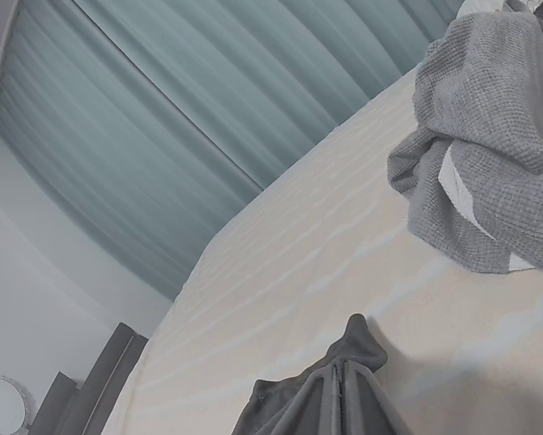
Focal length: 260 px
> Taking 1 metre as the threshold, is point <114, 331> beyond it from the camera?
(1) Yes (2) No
(1)
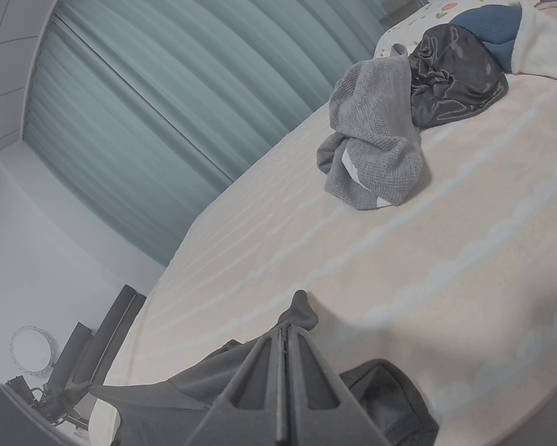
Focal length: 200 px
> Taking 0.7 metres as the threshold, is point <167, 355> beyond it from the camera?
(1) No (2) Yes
(1)
